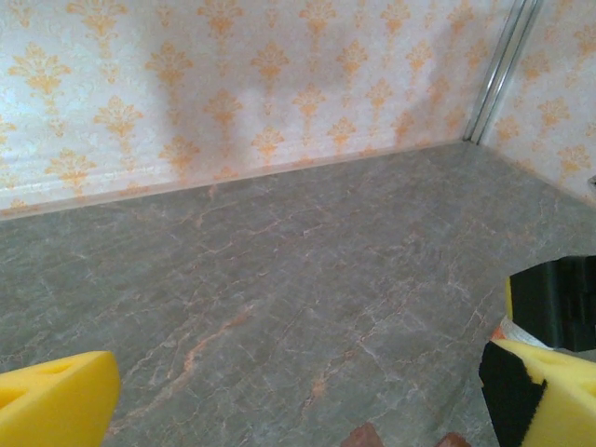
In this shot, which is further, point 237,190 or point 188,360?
point 237,190

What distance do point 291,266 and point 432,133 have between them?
51.6 cm

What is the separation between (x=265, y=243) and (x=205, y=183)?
0.169 metres

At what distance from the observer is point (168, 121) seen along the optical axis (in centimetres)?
51.0

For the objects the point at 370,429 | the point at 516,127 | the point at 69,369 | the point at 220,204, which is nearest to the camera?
the point at 69,369

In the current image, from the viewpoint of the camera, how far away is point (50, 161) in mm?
471

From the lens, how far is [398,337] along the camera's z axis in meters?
0.355

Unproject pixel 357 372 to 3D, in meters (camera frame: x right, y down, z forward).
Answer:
(0.056, 0.130, 0.322)

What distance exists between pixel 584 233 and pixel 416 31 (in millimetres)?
409

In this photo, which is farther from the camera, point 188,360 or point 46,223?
point 46,223

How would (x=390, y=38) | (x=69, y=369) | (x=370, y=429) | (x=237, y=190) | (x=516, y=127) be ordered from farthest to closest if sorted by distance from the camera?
(x=516, y=127)
(x=390, y=38)
(x=237, y=190)
(x=370, y=429)
(x=69, y=369)

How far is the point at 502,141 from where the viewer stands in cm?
76.9

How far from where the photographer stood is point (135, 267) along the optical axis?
1.316ft

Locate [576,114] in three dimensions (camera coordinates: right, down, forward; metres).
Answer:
(0.498, -0.194, 0.637)

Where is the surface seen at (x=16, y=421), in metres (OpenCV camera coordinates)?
(-0.047, 0.033, 0.061)

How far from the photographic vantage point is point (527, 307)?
0.266 m

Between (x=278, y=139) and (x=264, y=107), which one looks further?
(x=278, y=139)

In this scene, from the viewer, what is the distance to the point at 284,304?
1.235 ft

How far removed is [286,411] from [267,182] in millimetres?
349

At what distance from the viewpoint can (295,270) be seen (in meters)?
0.417

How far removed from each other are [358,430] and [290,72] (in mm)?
481

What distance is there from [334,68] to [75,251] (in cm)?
45.2

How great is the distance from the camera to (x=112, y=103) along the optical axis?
1.529 feet
